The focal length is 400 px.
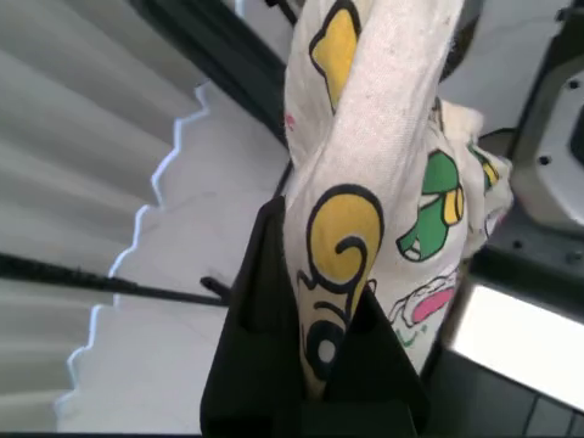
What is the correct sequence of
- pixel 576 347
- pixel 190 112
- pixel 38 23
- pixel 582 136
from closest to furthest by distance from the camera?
pixel 576 347, pixel 582 136, pixel 38 23, pixel 190 112

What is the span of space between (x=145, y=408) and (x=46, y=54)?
1.163 meters

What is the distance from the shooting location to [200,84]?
1.562 m

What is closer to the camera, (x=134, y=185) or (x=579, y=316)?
(x=579, y=316)

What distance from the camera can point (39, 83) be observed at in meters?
1.094

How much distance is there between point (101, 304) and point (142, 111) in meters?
0.771

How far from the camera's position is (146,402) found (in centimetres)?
129.6

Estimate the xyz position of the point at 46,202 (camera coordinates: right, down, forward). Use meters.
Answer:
(-0.809, -0.054, 1.234)

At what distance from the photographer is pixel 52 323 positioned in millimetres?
1366

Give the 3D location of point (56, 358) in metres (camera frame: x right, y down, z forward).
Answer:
(-0.899, 0.534, 1.426)

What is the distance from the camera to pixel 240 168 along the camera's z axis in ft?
4.586

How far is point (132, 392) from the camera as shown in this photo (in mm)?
1337

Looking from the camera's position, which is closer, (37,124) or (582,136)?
(582,136)

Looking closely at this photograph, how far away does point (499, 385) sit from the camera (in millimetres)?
270

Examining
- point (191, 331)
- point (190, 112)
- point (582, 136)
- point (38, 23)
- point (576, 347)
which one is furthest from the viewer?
point (190, 112)

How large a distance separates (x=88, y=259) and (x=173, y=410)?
0.632m

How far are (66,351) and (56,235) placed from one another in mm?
480

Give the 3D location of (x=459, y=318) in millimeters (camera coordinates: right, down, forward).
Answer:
(116, 69, 286)

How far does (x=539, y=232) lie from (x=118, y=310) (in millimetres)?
1488

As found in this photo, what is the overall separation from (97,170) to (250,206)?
1.818 feet

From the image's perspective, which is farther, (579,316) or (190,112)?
(190,112)

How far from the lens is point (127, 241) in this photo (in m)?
1.531

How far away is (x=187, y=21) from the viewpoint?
0.602m
